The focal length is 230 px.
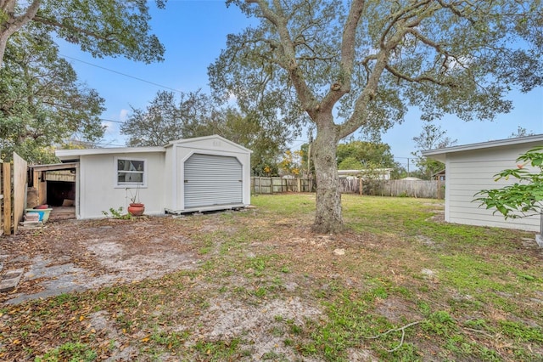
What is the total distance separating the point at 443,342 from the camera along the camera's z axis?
1808 mm

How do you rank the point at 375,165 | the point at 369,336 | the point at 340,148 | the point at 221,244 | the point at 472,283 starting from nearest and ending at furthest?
1. the point at 369,336
2. the point at 472,283
3. the point at 221,244
4. the point at 375,165
5. the point at 340,148

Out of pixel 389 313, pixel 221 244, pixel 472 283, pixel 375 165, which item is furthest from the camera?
pixel 375 165

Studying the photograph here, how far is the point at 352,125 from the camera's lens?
528cm

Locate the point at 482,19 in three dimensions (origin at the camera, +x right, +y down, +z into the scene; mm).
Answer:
(4759, -3648, 5293)

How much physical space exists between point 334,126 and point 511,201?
10.7ft

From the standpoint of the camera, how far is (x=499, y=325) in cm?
203

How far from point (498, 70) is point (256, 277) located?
8230 millimetres

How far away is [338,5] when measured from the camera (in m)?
7.01

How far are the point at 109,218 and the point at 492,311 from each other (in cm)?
831

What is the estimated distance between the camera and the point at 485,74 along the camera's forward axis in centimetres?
650

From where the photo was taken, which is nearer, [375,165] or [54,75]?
[54,75]

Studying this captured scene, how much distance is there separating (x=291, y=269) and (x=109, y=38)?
9.03 meters

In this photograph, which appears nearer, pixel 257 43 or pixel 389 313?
pixel 389 313

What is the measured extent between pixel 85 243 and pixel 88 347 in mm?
3530

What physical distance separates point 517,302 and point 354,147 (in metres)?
33.3

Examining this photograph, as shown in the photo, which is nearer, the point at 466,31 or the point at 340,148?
the point at 466,31

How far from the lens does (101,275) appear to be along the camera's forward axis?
3.00 meters

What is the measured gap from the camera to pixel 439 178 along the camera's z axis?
1886 cm

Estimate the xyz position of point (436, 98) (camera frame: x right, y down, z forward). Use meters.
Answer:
(5.25, -2.63, 7.46)

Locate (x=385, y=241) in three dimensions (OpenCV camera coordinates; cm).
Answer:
(226, 120, 465)

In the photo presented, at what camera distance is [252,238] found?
4.89 metres

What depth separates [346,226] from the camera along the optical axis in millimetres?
5922
